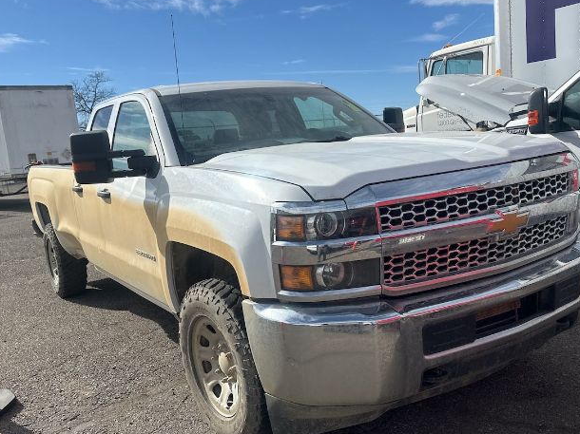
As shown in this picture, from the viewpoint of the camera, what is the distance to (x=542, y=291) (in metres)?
2.79

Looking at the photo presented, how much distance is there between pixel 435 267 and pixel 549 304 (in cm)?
69

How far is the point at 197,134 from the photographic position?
3708mm

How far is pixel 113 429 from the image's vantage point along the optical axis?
329 centimetres

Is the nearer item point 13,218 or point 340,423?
point 340,423

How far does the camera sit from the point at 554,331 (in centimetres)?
290

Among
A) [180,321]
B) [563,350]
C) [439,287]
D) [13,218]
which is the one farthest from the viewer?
[13,218]

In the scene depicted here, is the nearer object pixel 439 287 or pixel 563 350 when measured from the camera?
pixel 439 287

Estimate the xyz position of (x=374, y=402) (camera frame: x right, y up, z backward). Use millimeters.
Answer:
(336, -741, -2369)

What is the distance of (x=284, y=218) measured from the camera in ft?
7.90

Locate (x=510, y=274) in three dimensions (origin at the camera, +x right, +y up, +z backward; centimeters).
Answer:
(100, -27, -275)

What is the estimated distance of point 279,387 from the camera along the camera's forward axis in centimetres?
244

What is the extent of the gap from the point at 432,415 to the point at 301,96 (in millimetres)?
2381

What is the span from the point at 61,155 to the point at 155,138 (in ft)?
55.5

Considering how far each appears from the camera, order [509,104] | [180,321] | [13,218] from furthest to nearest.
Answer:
[13,218]
[509,104]
[180,321]

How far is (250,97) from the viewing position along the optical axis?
13.7 feet

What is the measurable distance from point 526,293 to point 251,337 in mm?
1230

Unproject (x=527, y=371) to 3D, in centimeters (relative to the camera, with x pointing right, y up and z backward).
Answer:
(143, -93, -361)

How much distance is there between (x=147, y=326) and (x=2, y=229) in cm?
972

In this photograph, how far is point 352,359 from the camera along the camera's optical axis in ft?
7.62

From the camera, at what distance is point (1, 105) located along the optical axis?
1803 cm

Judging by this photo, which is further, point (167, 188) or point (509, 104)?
point (509, 104)

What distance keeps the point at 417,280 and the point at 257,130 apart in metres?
1.78
